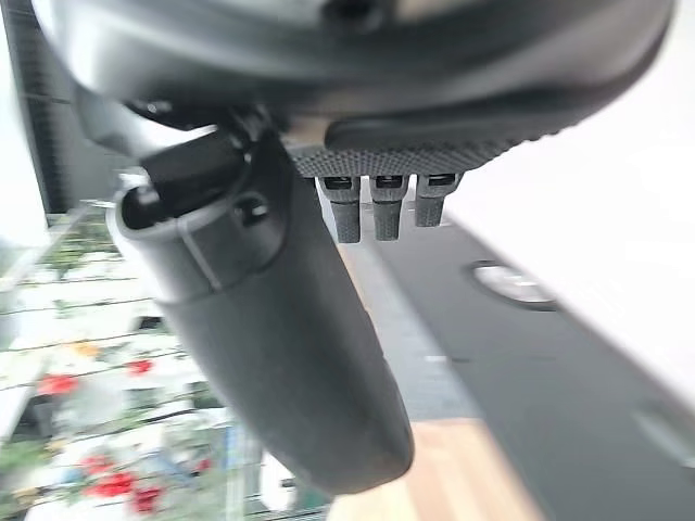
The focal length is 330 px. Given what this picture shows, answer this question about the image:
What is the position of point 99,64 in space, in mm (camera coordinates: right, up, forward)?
(-32, 27, 42)

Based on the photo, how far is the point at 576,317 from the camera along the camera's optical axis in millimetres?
697

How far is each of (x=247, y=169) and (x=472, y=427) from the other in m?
0.46

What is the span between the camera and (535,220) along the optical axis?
0.80 meters

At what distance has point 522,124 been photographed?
0.05 metres

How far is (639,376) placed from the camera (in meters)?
0.56

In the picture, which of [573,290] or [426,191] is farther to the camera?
[573,290]

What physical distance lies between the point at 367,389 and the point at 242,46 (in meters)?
0.07

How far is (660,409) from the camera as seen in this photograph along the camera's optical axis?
49.4 cm

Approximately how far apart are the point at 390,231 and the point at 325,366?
0.10 meters

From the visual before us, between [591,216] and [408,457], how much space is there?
2.557ft

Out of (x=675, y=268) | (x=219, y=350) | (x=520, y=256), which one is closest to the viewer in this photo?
(x=219, y=350)

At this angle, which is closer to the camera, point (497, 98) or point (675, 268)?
point (497, 98)

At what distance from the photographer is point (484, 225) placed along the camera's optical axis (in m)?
0.95

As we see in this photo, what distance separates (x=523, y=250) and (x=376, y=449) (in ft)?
2.86

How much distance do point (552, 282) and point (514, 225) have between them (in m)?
0.18

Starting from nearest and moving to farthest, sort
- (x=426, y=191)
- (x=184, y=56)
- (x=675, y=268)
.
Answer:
(x=184, y=56) < (x=426, y=191) < (x=675, y=268)

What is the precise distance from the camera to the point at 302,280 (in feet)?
0.20

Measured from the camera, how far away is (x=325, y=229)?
6.8 cm

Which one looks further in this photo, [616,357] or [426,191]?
[616,357]

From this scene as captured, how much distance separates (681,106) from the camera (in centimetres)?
53.7

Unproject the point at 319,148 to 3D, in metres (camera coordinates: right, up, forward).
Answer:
(-0.005, 0.023, 0.062)

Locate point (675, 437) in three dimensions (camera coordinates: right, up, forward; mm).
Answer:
(468, -238, 448)
